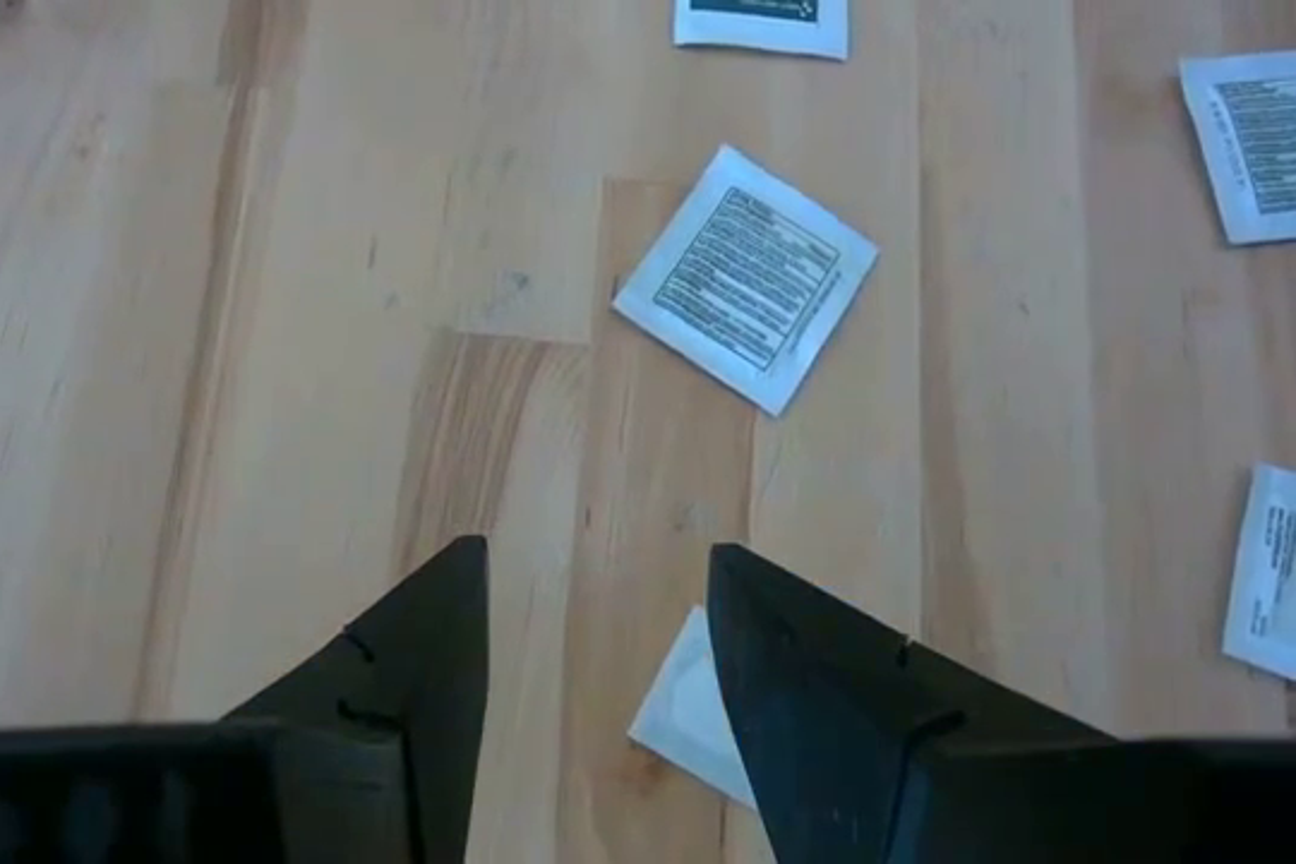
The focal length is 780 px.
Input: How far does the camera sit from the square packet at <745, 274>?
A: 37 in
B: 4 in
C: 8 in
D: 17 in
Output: C: 8 in
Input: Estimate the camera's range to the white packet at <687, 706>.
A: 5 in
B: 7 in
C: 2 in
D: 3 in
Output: B: 7 in
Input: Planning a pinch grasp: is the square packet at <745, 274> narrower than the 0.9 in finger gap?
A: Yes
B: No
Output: B: No
